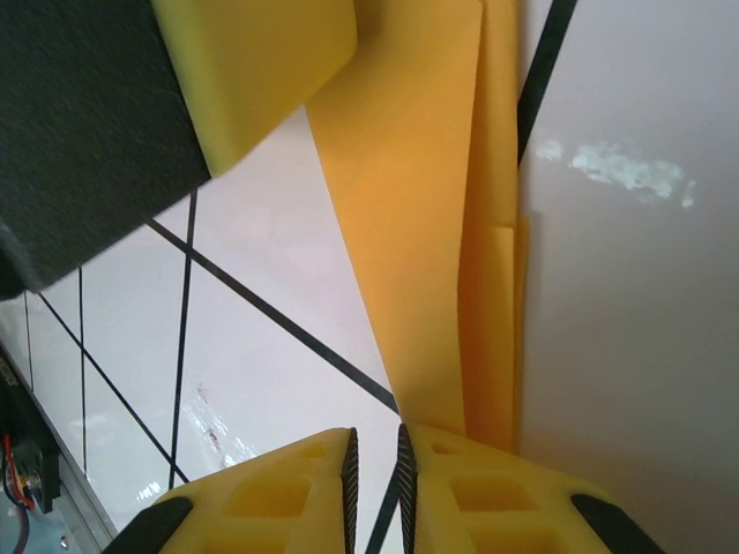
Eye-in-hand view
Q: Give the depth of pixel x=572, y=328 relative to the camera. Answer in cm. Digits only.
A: 7.8
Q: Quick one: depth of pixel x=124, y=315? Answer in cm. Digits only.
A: 20.4
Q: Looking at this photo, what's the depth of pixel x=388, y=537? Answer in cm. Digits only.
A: 11.7
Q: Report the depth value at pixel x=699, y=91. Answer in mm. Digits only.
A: 62
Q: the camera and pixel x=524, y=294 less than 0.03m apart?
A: no
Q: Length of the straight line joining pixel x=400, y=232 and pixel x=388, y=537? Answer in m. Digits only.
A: 0.079
